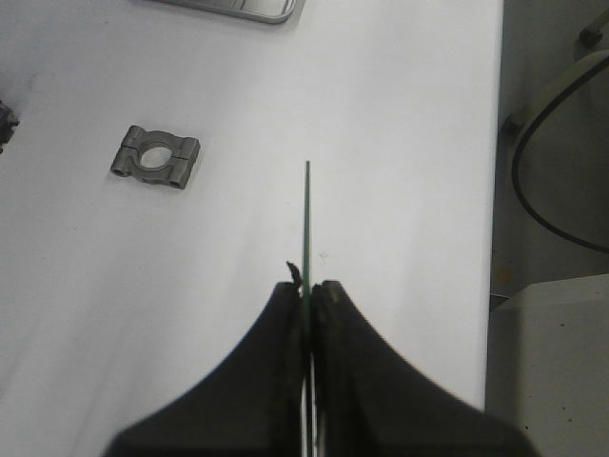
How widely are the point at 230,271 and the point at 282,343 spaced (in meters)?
0.237

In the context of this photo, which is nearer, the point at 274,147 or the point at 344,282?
the point at 344,282

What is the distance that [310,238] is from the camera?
327 millimetres

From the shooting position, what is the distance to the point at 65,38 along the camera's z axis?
391 mm

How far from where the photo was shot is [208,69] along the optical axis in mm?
389

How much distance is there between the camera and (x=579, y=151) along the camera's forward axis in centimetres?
132.7

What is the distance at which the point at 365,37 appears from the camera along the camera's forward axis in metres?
0.411

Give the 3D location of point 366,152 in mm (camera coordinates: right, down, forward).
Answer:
(47, -43, 360)

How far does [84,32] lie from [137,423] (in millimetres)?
310

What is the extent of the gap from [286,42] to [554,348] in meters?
0.597

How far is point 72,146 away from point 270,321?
1.030ft

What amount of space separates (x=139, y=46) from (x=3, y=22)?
4.53 inches

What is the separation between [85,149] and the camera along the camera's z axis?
349 mm

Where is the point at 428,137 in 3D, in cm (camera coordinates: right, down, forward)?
(9.7, -5.6, 36.8)

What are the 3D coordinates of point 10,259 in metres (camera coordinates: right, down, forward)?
(-0.193, 0.033, 0.310)

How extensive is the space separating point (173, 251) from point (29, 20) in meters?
0.247

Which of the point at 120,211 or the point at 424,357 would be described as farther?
the point at 120,211

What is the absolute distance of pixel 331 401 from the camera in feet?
0.260

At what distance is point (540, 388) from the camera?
696 mm

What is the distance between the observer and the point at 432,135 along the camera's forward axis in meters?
0.369

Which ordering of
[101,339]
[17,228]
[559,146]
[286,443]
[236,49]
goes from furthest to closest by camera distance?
[559,146] > [236,49] > [17,228] > [101,339] > [286,443]

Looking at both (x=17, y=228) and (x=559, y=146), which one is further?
(x=559, y=146)

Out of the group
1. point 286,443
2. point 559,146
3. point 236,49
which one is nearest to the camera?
point 286,443
